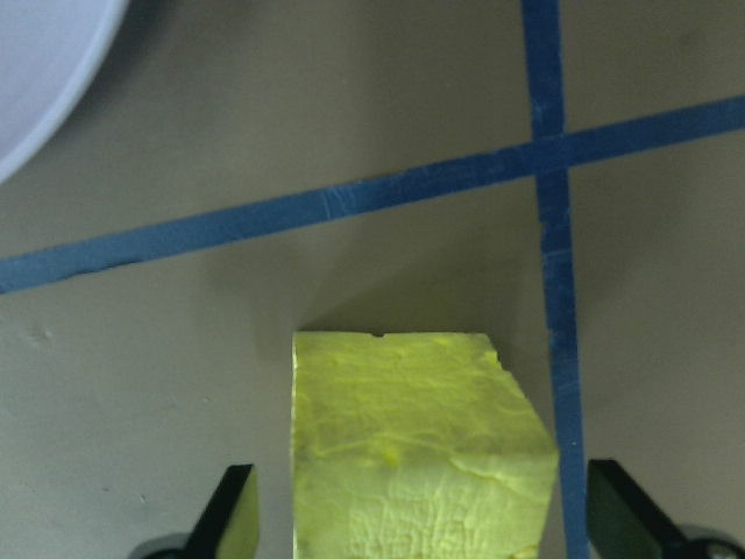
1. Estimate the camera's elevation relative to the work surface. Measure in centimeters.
It's 15.2 cm up.
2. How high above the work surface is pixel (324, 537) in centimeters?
Its height is 5.9 cm.
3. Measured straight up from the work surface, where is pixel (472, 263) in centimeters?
It's 0.0 cm up.
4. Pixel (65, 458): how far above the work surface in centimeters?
Its height is 0.0 cm.
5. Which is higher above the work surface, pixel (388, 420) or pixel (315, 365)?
Pixel (388, 420) is higher.
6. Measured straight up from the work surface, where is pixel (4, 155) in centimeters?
It's 2.6 cm up.
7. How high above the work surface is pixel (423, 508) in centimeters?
It's 5.9 cm up.
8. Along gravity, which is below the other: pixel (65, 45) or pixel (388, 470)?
It's pixel (65, 45).
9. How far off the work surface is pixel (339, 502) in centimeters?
It's 5.9 cm up.
